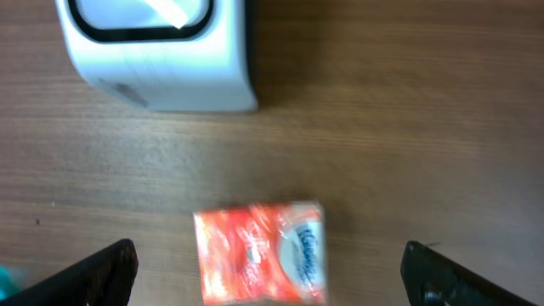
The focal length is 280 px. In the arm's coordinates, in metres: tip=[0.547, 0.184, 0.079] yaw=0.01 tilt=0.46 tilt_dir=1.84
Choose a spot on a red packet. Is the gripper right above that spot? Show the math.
Red packet: at (259, 240)
Going straight down, the gripper lands at: (282, 218)
Error right in the picture: about -0.013 m
Error up in the picture: about -0.013 m
Picture right, in the arm's axes = (cos(yaw), sin(yaw)) = (cos(0.01), sin(0.01)) = (1.000, 0.010)
Picture up, in the arm's axes = (-sin(yaw), cos(yaw)) = (-0.010, 1.000)
Move = error right * picture right + error up * picture up = -0.013 * (1.000, 0.010) + (-0.013) * (-0.010, 1.000) = (-0.013, -0.013) m
New position = tip + move = (0.547, 0.184) + (-0.013, -0.013) = (0.534, 0.171) m
Distance to move = sqrt((-0.013)^2 + (-0.013)^2) = 0.018 m
Lined up (within 0.02 m)? 0.018 < 0.02, so yes
